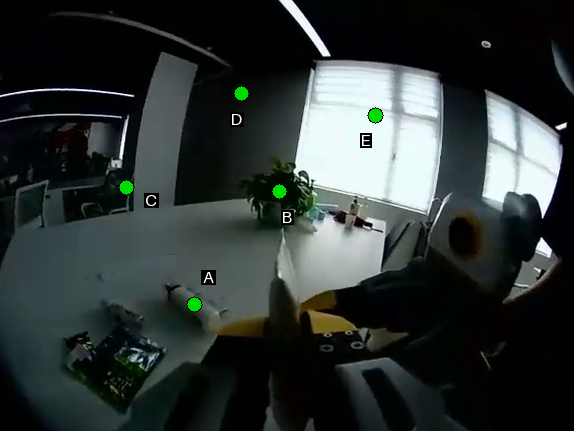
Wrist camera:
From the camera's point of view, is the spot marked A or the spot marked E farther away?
The spot marked E.

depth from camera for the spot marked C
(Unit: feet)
Around 5.1 feet.

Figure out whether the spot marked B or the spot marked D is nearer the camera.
The spot marked B.

